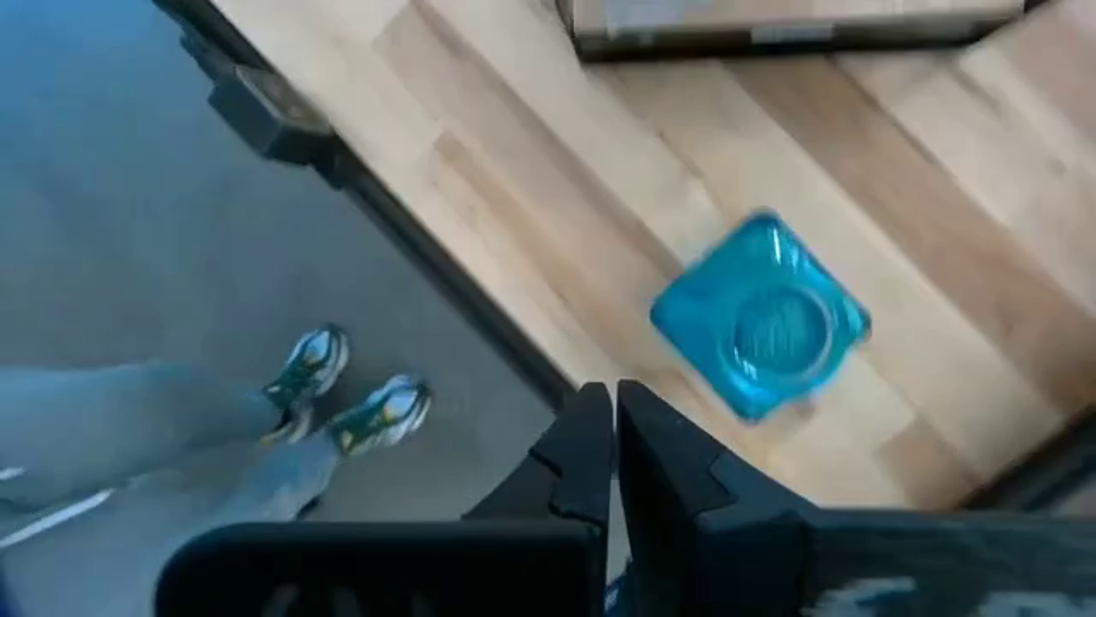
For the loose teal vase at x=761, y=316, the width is 7 centimeters.
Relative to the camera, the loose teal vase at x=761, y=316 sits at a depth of 21 centimeters.
